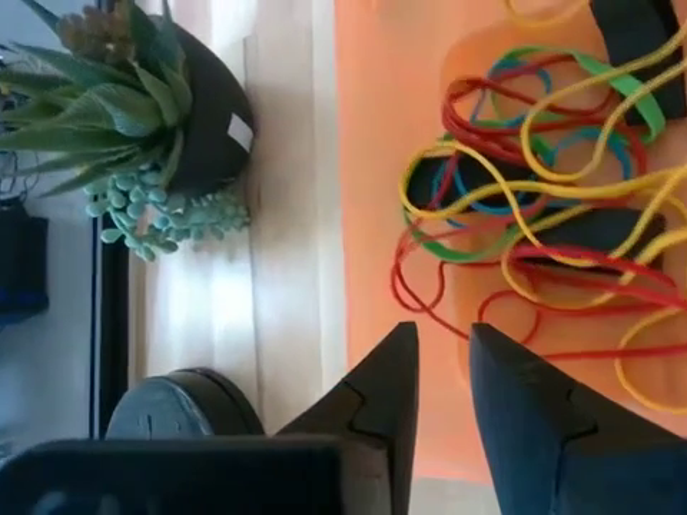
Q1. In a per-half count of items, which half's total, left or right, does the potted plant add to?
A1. Left

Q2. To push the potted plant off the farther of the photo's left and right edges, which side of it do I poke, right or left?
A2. Left

